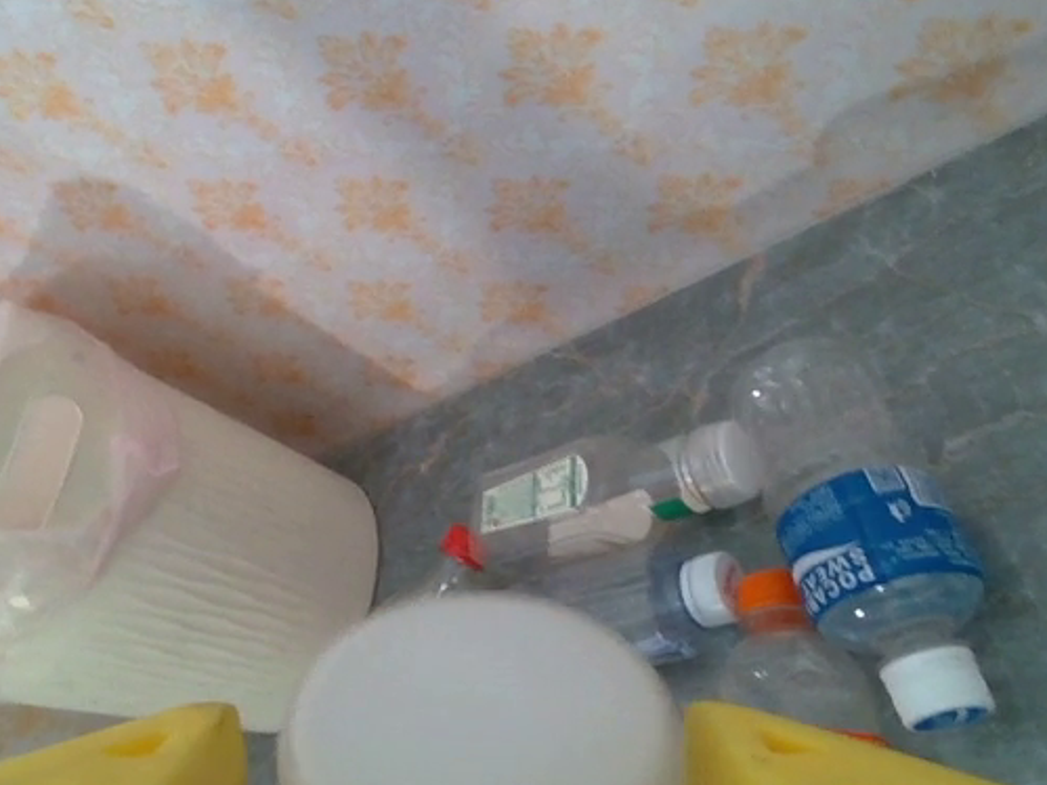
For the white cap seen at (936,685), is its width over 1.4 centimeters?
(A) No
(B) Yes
(B) Yes
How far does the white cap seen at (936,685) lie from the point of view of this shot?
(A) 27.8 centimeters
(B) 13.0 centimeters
(A) 27.8 centimeters
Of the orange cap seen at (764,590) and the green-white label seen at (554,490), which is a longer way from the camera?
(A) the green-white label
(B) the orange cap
(A) the green-white label
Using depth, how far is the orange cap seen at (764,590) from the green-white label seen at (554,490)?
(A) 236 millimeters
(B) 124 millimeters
(B) 124 millimeters
